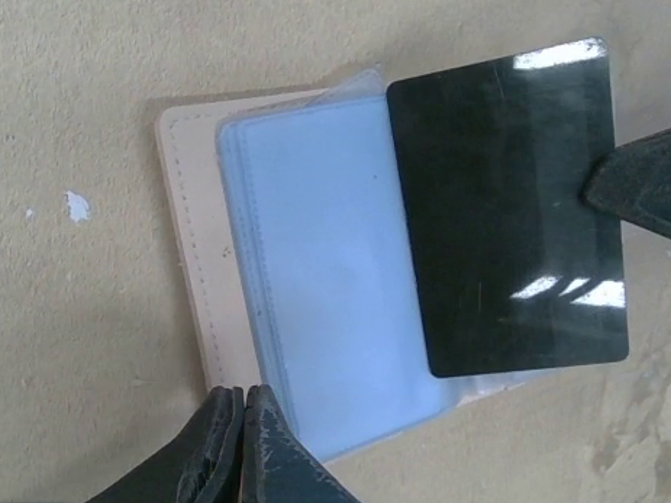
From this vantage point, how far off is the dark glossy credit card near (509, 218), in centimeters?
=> 17.2 cm
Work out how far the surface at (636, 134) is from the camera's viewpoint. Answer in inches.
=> 9.5 in
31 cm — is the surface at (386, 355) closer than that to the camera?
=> Yep
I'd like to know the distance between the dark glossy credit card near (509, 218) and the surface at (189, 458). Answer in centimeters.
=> 11.3 cm
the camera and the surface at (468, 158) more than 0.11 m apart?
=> Yep
